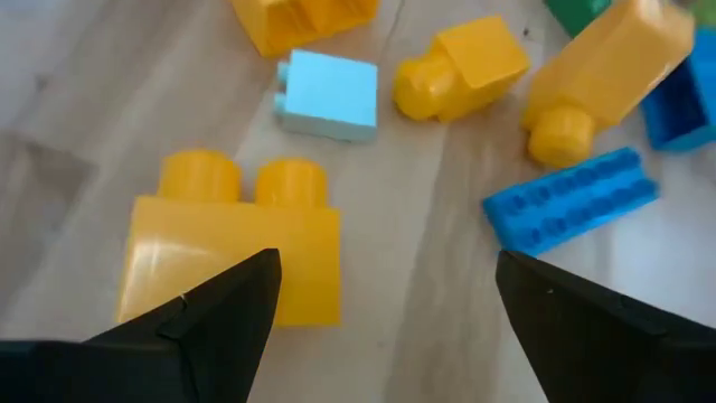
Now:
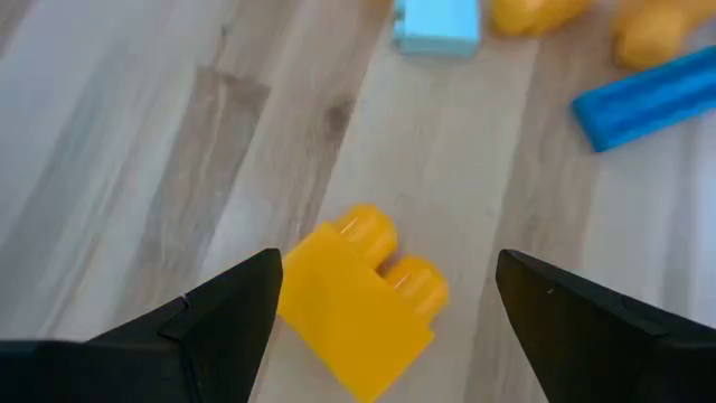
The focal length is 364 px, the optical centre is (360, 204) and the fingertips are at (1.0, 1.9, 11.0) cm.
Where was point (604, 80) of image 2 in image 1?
[517, 176]
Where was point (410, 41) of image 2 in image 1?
[292, 122]
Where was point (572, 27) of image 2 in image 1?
[483, 115]
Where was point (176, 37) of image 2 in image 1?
out of view
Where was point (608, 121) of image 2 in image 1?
[520, 226]
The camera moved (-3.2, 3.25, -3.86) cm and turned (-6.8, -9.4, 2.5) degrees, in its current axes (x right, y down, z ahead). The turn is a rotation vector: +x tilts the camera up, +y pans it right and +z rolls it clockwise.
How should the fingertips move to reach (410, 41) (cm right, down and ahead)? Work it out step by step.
Same point in image 1: (292, 122)
Lens distortion: small
With the camera's turn undone = (292, 122) rotated by (6.8, 9.4, -2.5) degrees = (347, 79)
Disparity in x = 347 - 410 = -63 px
Pixels from centre = 347 - 360 = -13 px
Depth = (focal length * move right - pixels from centre * move ahead) / disparity = (364 * (-3.2) - (-13) * (-3.86)) / (-63) = (-1164.8 - 50.18) / (-63) = -1214.98 / (-63) = 19.3 cm
Right of the camera = (x - centre x) * depth / focal length = (410 - 360) * 19.3 / 364 = 2.7 cm
Down from the camera = (y - centre y) * depth / focal length = (41 - 204) * 19.3 / 364 = -8.6 cm
Offset = (right, down, depth) - fingertips = (2.7, -8.6, 19.3) - (1.0, 1.9, 11.0) = (1.7, -10.5, 8.3) cm
Between the fingers? no
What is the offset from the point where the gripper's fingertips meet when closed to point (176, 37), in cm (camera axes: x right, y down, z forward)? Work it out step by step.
Same point in image 1: out of view, so can't triangulate
Depth by eye ≈ 19.1 cm
Right of the camera ≈ -9.8 cm
Down from the camera ≈ -8.9 cm
Offset = (right, down, depth) - fingertips = (-9.8, -8.9, 19.1) - (1.0, 1.9, 11.0) = (-10.8, -10.8, 8.1) cm
Between the fingers? no
